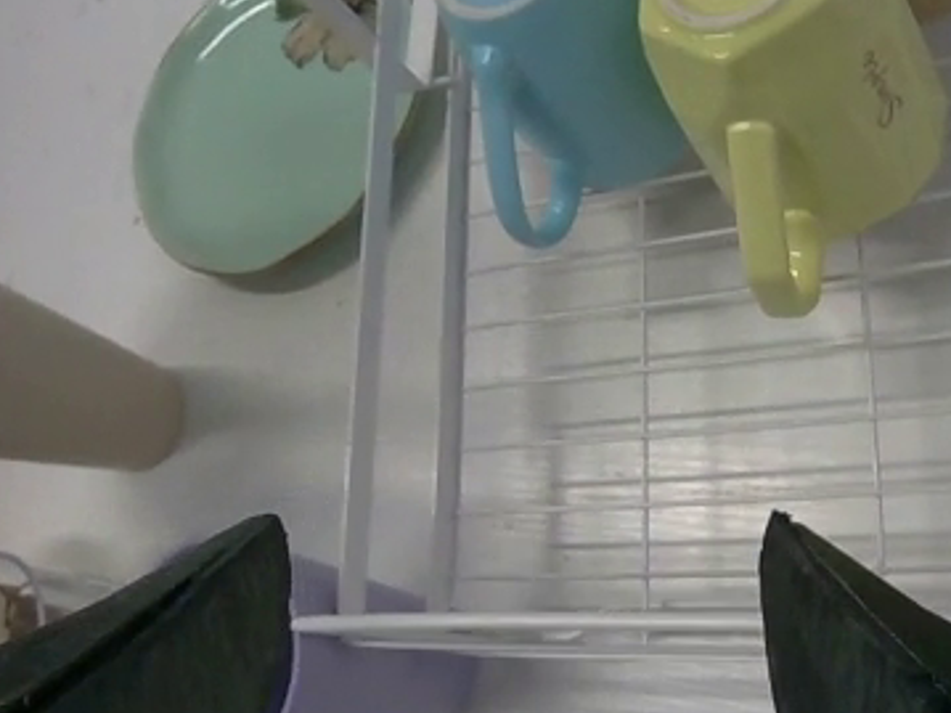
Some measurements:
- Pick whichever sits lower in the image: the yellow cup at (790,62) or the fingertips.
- The fingertips.
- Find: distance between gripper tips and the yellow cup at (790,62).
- 19.6 centimeters.
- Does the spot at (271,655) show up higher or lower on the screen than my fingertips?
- Lower.
